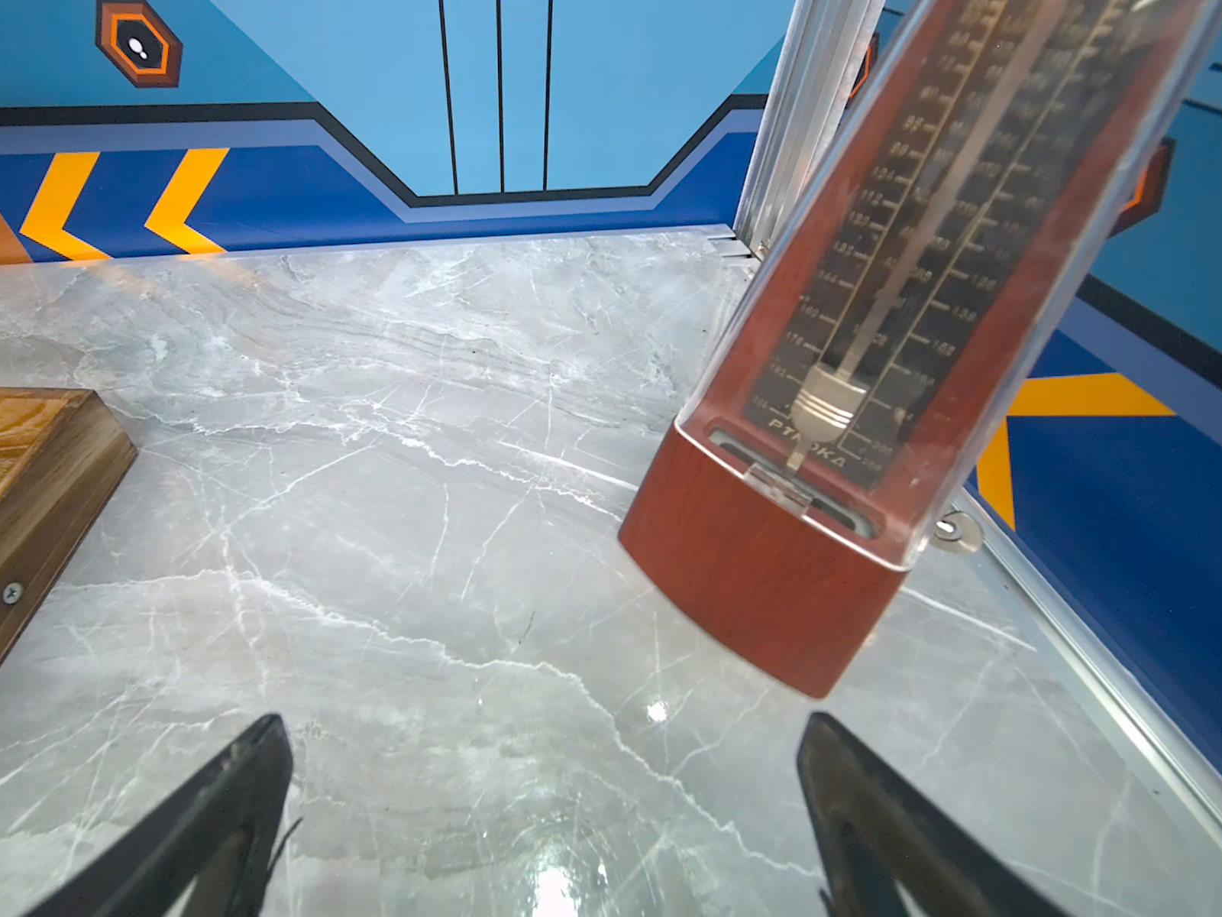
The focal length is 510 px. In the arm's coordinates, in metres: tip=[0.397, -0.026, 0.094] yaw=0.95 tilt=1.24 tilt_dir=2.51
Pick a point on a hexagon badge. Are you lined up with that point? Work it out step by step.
Hexagon badge: at (140, 43)
Spot straight below the gripper: (538, 836)
Gap right in the image ≈ -0.258 m
Gap up in the image ≈ 0.359 m
Image right, in the arm's axes = (cos(yaw), sin(yaw)) = (cos(0.95), sin(0.95)) = (0.582, 0.813)
Image up, in the arm's axes = (-sin(yaw), cos(yaw)) = (-0.813, 0.582)
Move = gap right · image right + gap up · image up = -0.258 · (0.582, 0.813) + 0.359 · (-0.813, 0.582) = (-0.442, -0.001) m
Goal = tip + move = (0.397, -0.026) + (-0.442, -0.001) = (-0.045, -0.027) m
Distance to move = √((-0.442)² + (-0.001)²) = 0.442 m
Lined up (within 0.02 m)? 0.442 ≥ 0.02, so no
